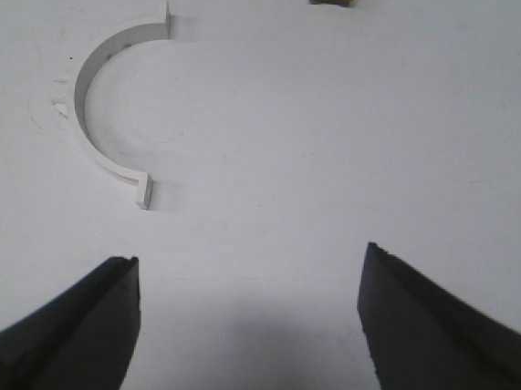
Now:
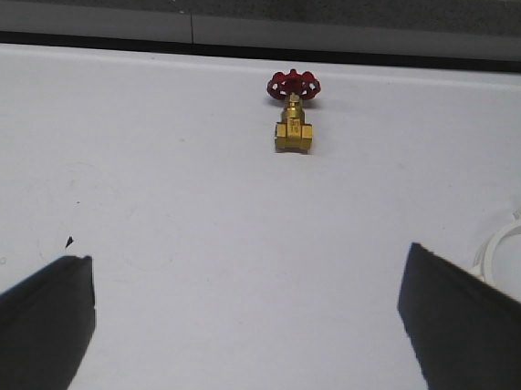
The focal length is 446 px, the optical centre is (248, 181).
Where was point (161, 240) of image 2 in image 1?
[172, 108]
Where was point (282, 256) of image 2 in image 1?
[311, 132]
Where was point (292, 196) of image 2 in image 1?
[327, 60]
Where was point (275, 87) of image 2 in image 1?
out of view
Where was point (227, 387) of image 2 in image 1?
[246, 271]
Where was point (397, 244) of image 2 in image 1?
[447, 122]
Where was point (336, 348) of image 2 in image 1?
[366, 235]
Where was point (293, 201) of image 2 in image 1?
[328, 67]
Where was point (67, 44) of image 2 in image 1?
out of view
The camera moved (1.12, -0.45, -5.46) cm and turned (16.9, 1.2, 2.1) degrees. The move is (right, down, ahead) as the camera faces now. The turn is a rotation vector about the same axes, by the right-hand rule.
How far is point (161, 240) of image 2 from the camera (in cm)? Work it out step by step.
In image 1: (172, 108)
Lens distortion: small
Without the rotation = (172, 108) rotated by (-16.9, -1.2, -2.1) degrees = (162, 244)
Shift in y = 244 - 240 = 4 px, too small to triangulate
Depth ≈ 37.5 cm
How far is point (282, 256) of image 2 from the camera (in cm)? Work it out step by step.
In image 1: (311, 132)
Lens distortion: small
Without the rotation = (311, 132) rotated by (-16.9, -1.2, -2.1) degrees = (303, 262)
Shift in x = 303 - 282 = 21 px
Pixels from centre = 303 - 248 = 55 px
Depth = (focal length × move right - pixels from centre × move ahead) / shift = (446 × 1.12 - 55 × (-5.46)) / 21 = (499.52 - (-300.3)) / 21 = 799.82 / 21 = 38.1 cm
